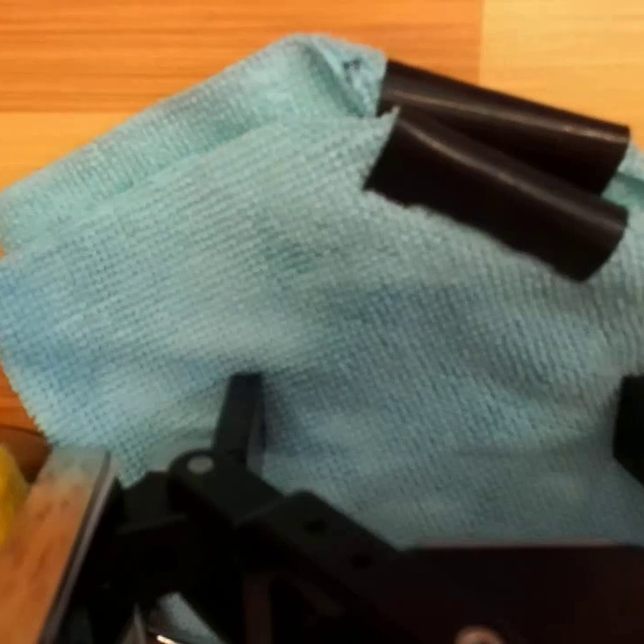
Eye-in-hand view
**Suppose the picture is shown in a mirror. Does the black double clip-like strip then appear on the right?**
no

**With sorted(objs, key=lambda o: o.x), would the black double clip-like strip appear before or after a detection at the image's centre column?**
after

